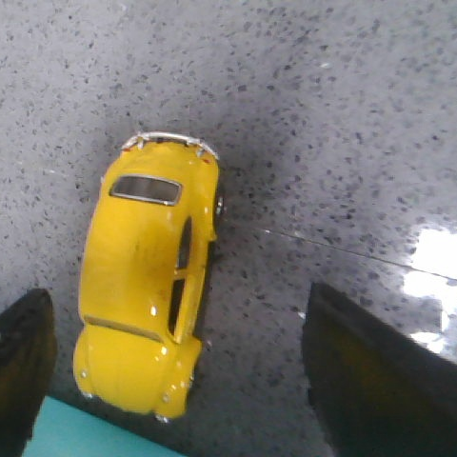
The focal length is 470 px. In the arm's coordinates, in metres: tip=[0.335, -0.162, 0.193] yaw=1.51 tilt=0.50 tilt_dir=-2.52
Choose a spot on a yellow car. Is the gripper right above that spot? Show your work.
Yellow car: at (151, 232)
Where the gripper would land: (231, 296)
Offset right in the image ≈ -0.022 m
Offset up in the image ≈ 0.026 m
Image right, in the arm's axes = (cos(yaw), sin(yaw)) = (cos(1.51), sin(1.51)) = (0.061, 0.998)
Image up, in the arm's axes = (-sin(yaw), cos(yaw)) = (-0.998, 0.061)
Move = offset right × image right + offset up × image up = -0.022 × (0.061, 0.998) + 0.026 × (-0.998, 0.061) = (-0.027, -0.020) m
Target = tip + move = (0.335, -0.162) + (-0.027, -0.020) = (0.308, -0.182) m
Length of the move = √((-0.027)² + (-0.020)²) = 0.034 m
Lined up (within 0.02 m)? 0.034 ≥ 0.02, so no
